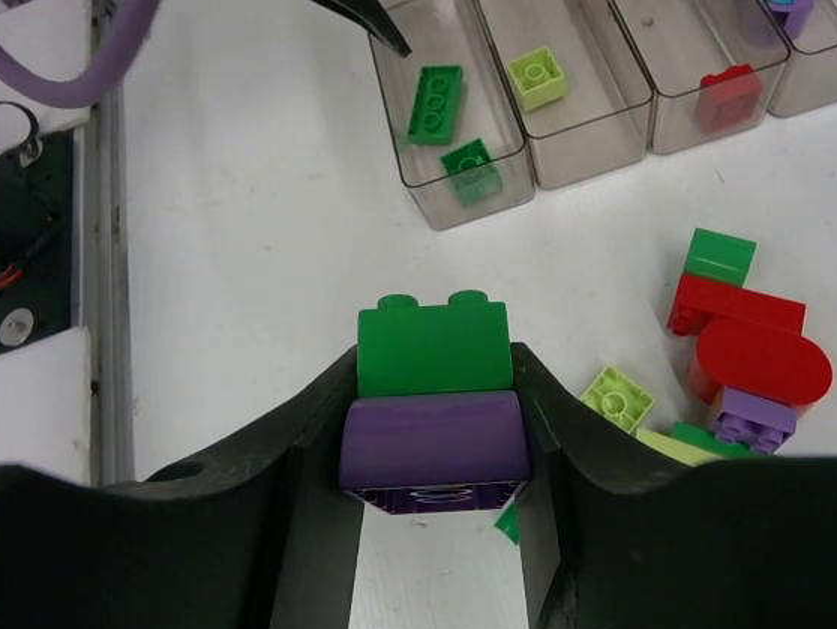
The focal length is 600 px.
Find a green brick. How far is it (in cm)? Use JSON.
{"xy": [416, 350], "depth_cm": 12.2}
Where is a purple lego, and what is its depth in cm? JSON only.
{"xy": [758, 422], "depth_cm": 26.2}
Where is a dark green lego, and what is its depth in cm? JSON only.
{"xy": [438, 84], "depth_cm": 44.2}
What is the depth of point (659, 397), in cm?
33.4
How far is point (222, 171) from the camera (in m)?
0.470
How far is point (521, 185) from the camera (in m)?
0.379
